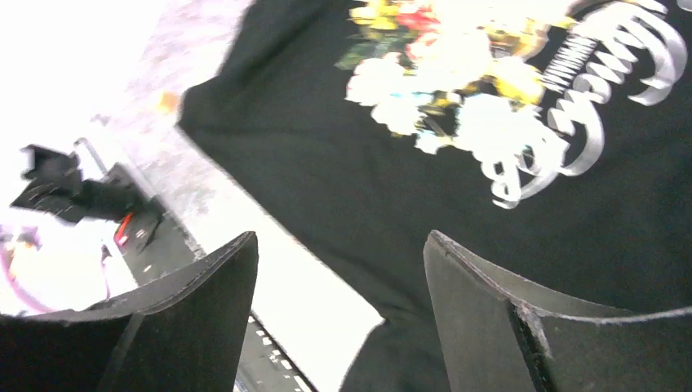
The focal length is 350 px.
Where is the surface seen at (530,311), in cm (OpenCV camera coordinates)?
(3.5, 2.1, 6.6)

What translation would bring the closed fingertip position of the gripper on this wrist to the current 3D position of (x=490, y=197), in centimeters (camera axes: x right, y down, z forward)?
(11.4, -1.7, 12.3)

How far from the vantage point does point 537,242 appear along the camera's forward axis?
248 mm

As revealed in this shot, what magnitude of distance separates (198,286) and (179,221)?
1.463ft

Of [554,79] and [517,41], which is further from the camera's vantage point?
[517,41]

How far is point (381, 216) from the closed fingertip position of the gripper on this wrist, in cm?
17.4

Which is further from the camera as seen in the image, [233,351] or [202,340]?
[233,351]

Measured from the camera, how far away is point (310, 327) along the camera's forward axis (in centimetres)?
33.9

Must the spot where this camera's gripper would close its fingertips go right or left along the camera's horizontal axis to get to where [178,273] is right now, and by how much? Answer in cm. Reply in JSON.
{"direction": "left", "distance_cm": 4.4}

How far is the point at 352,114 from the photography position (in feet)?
1.184

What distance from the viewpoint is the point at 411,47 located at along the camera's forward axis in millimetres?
339

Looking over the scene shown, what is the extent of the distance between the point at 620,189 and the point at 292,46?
36.1 centimetres

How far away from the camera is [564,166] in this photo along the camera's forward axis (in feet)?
0.817

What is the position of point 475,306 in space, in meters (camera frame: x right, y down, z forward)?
(0.034, 0.029, 0.092)

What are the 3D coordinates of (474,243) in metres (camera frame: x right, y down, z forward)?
(0.100, 0.036, 0.271)

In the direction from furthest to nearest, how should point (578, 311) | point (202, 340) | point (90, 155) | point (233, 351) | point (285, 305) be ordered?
point (90, 155)
point (285, 305)
point (233, 351)
point (202, 340)
point (578, 311)

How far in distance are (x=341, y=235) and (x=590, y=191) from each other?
20.2cm

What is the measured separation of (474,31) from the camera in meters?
0.308

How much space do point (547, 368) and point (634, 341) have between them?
0.019 m

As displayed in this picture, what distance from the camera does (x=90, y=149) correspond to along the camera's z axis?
2.282 ft

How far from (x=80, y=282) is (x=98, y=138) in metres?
0.276

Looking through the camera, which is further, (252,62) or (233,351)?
(252,62)

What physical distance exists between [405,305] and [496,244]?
86 millimetres

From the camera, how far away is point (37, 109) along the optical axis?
26.55 inches

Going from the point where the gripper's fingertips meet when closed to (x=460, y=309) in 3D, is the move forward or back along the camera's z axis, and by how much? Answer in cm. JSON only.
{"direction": "back", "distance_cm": 4.6}

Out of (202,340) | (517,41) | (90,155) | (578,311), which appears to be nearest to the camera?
(578,311)

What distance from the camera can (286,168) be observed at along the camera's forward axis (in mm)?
395
